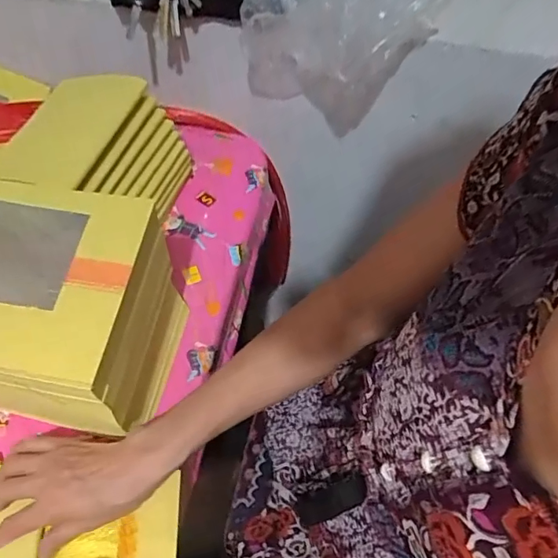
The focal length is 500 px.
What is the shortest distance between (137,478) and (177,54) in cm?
45.7

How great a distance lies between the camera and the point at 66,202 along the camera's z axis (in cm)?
39.2

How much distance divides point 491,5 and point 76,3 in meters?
0.439

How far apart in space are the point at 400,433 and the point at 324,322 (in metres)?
0.109

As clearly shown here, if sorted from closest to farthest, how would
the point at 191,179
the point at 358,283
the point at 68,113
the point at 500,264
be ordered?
1. the point at 500,264
2. the point at 358,283
3. the point at 68,113
4. the point at 191,179

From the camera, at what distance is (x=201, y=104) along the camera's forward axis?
66.1cm

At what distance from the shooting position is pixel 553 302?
0.774ft

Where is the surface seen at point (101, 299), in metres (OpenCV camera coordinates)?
(-0.131, 0.016, 0.353)

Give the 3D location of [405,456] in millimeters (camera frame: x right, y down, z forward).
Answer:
(80, 117, 330)

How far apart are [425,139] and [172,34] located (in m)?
0.304

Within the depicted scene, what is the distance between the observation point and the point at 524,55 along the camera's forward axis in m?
0.586

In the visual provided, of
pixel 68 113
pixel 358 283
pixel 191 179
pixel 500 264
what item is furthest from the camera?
pixel 191 179

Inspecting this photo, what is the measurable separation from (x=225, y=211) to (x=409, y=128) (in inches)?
9.10

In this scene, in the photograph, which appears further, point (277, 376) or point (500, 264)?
point (277, 376)

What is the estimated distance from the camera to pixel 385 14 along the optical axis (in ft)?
1.652

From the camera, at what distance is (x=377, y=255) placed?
40.1cm

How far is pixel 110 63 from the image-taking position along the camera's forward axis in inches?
27.93

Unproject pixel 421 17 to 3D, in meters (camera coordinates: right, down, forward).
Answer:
(0.114, -0.216, 0.506)

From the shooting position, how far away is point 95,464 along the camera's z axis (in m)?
0.372

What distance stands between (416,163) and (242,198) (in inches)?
8.28

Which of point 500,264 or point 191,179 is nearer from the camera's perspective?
point 500,264

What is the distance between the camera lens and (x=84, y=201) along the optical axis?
39.6cm
